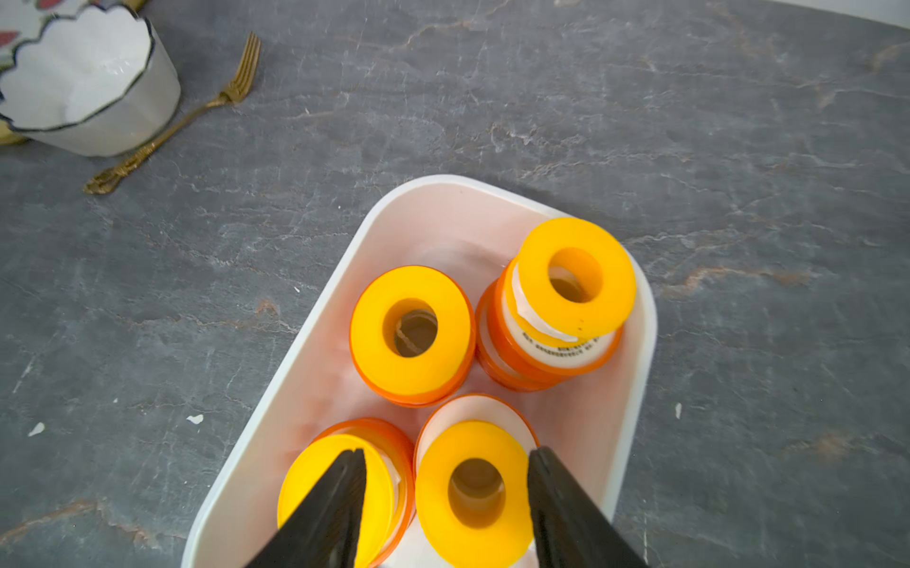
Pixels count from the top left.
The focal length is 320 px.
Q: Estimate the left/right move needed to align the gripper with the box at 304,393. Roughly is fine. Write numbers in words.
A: eight centimetres left
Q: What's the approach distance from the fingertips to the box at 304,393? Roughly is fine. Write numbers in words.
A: seven centimetres
